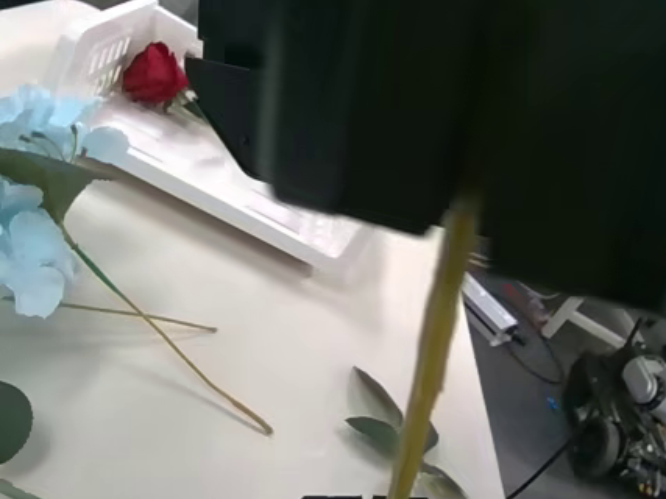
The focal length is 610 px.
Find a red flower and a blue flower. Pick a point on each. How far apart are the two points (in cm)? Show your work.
Red flower: at (155, 75), depth: about 75.0 cm
Blue flower: at (38, 265), depth: about 35.5 cm
Offset across the image: about 21.0 cm
Depth offset = 75.0 - 35.5 = 39.5 cm
Total distance = sqrt(offset across the image^2 + depth offset^2) = sqrt(21.0^2 + 39.5^2) = 44.7 cm
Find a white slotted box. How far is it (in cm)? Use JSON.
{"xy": [183, 158], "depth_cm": 73.0}
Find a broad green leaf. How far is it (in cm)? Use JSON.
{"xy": [386, 438], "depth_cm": 52.3}
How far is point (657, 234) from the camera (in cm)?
6.5
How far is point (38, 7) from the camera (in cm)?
87.0
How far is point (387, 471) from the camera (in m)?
0.501
